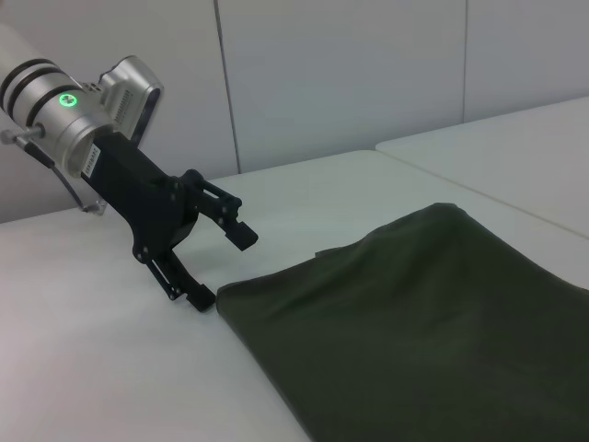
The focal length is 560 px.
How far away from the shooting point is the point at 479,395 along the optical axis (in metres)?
0.326

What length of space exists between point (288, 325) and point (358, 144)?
0.493 m

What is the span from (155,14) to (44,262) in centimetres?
32.4

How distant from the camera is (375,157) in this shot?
2.567 ft

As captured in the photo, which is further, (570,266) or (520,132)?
(520,132)

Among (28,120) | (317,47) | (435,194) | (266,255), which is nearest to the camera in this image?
(28,120)

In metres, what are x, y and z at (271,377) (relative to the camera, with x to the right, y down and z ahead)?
(-0.018, 0.098, 0.355)

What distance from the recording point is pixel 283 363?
1.196ft

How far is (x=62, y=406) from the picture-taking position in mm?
354

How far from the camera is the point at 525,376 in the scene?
0.338 meters

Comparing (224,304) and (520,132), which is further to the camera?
(520,132)

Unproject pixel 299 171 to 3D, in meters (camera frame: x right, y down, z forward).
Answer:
(0.000, -0.068, 0.755)

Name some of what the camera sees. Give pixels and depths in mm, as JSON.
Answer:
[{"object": "shirt", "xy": [424, 313], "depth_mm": 398}]

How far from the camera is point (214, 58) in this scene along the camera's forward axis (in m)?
0.720

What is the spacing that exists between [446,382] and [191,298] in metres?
0.207

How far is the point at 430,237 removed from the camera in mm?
472

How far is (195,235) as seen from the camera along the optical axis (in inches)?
23.08

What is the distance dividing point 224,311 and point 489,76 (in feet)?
2.185
